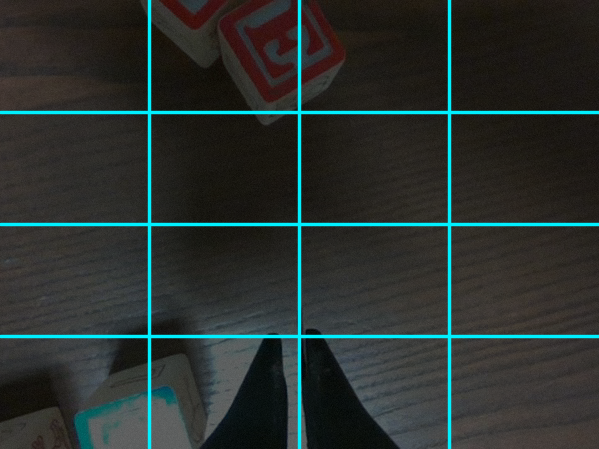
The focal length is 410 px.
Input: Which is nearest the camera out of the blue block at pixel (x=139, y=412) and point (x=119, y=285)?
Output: blue block at pixel (x=139, y=412)
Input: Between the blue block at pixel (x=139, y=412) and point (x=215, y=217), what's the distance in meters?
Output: 0.068
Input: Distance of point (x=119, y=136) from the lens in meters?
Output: 0.145
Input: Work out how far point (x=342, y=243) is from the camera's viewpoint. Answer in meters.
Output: 0.156
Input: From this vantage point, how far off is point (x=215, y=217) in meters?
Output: 0.150
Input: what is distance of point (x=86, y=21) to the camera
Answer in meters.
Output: 0.144
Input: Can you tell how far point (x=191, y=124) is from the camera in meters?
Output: 0.148
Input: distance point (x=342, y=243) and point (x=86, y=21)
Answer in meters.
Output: 0.125
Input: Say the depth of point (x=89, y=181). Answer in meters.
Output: 0.144
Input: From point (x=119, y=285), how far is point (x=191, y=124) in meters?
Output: 0.065
